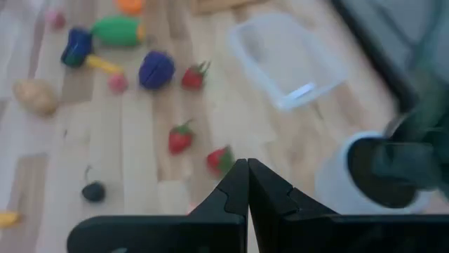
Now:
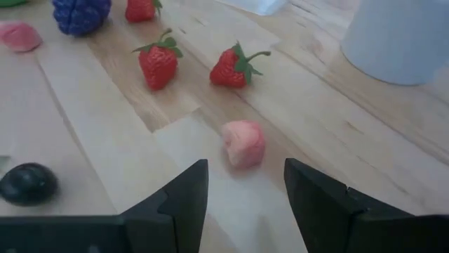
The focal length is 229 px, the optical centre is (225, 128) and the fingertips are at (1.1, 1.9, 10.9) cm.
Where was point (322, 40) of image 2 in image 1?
[306, 154]
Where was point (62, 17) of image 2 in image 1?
[144, 74]
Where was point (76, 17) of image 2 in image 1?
[153, 76]
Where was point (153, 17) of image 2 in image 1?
[198, 87]
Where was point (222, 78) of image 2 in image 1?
[210, 164]
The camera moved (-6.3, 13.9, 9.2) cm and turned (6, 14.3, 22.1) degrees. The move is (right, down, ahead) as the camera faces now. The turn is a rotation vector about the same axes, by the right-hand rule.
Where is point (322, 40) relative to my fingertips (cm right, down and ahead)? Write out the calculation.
In image 1: (306, 154)
Lens distortion: small
Without the rotation = (306, 154) rotated by (-6, -14.3, -22.1) degrees = (256, 155)
Shift in y = 155 - 40 = 115 px
Pixels from centre = 155 - 128 = 27 px
Depth = (focal length · move down - pixels from centre · move ahead) / shift = (229 · 13.9 - 27 · 9.2) / 115 = (3183.1 - 248.4) / 115 = 2934.7 / 115 = 25.5 cm
Right of the camera = (x - centre x) · depth / focal length = (322 - 225) · 25.5 / 229 = 10.8 cm
Down from the camera = (y - centre y) · depth / focal length = (40 - 128) · 25.5 / 229 = -9.8 cm
From the fingertips = (right, down, depth) - fingertips = (10.8, -9.8, 25.5) - (1.1, 1.9, 10.9) = (9.7, -11.7, 14.6) cm
Between the fingers? no
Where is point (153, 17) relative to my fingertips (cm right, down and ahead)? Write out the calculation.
In image 1: (198, 87)
Lens distortion: small
Without the rotation = (198, 87) rotated by (-6, -14.3, -22.1) degrees = (129, 134)
Shift in y = 134 - 17 = 117 px
Pixels from centre = 134 - 128 = 6 px
Depth = (focal length · move down - pixels from centre · move ahead) / shift = (229 · 13.9 - 6 · 9.2) / 117 = (3183.1 - 55.2) / 117 = 3127.9 / 117 = 26.7 cm
Right of the camera = (x - centre x) · depth / focal length = (153 - 225) · 26.7 / 229 = -8.4 cm
Down from the camera = (y - centre y) · depth / focal length = (17 - 128) · 26.7 / 229 = -12.9 cm
From the fingertips = (right, down, depth) - fingertips = (-8.4, -12.9, 26.7) - (1.1, 1.9, 10.9) = (-9.5, -14.8, 15.8) cm
Between the fingers? no
